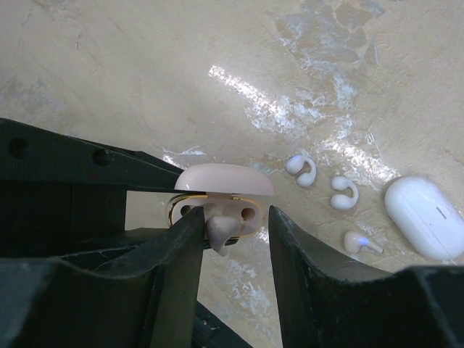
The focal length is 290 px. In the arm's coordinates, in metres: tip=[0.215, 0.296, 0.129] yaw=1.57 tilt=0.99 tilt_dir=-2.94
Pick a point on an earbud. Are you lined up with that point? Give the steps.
Earbud: at (341, 202)
Spot straight below the gripper: (239, 212)
Error right in the image ~ 0.058 m
Error up in the image ~ 0.005 m
Image right, in the arm's axes = (cos(yaw), sin(yaw)) = (cos(1.57), sin(1.57)) = (0.001, 1.000)
Image up, in the arm's axes = (-sin(yaw), cos(yaw)) = (-1.000, 0.001)
Move = error right * image right + error up * image up = 0.058 * (0.001, 1.000) + 0.005 * (-1.000, 0.001) = (-0.005, 0.058) m
Target = tip + move = (0.215, 0.296) + (-0.005, 0.058) = (0.210, 0.354) m
Distance to move = sqrt((-0.005)**2 + 0.058**2) = 0.058 m
Lined up (within 0.02 m)? 0.058 >= 0.02, so no
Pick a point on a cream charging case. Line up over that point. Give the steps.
Cream charging case: at (428, 219)
Spot straight below the gripper: (239, 212)
Error right in the image ~ 0.117 m
Error up in the image ~ -0.007 m
Image right, in the arm's axes = (cos(yaw), sin(yaw)) = (cos(1.57), sin(1.57)) = (0.001, 1.000)
Image up, in the arm's axes = (-sin(yaw), cos(yaw)) = (-1.000, 0.001)
Move = error right * image right + error up * image up = 0.117 * (0.001, 1.000) + (-0.007) * (-1.000, 0.001) = (0.007, 0.117) m
Target = tip + move = (0.215, 0.296) + (0.007, 0.117) = (0.222, 0.413) m
Distance to move = sqrt(0.007**2 + 0.117**2) = 0.117 m
Lined up to begin with (within 0.02 m)? 0.117 >= 0.02, so no
